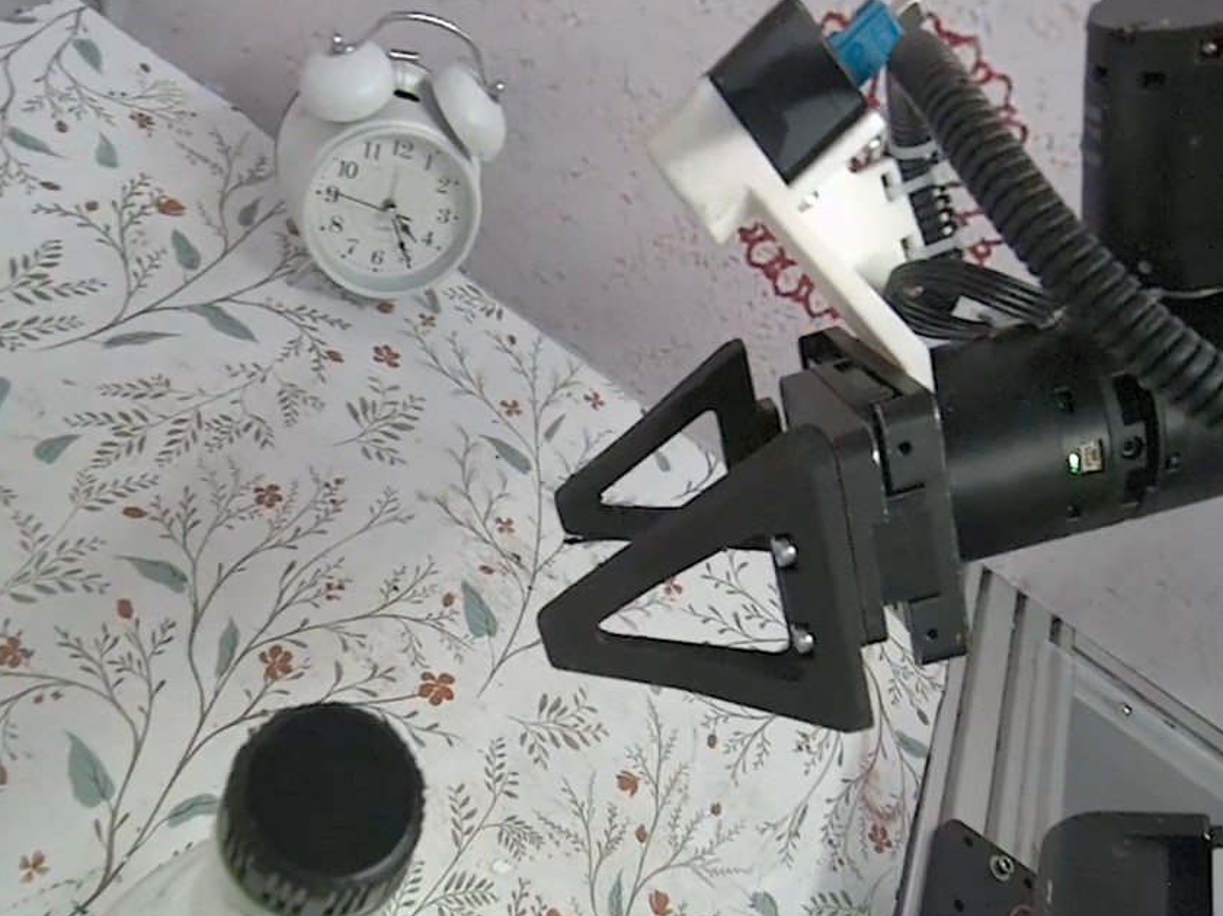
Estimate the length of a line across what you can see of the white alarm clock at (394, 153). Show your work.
Real size ≈ 10.6 cm
Edge pixels: (282, 122), (480, 178)
Size in pixels = sqrt((480 - 282)^2 + (178 - 122)^2) = 206 px
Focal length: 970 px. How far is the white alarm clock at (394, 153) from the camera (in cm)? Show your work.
Distance = focal length * real size / size in pixels = 970 * 10.6 / 206 = 49.9 cm
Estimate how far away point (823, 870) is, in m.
0.491
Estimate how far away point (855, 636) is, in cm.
21.6
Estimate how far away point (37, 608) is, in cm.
40.6
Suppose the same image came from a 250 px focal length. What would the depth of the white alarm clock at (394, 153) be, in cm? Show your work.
Distance = focal length * real size / size in pixels = 250 * 10.6 / 206 = 12.9 cm
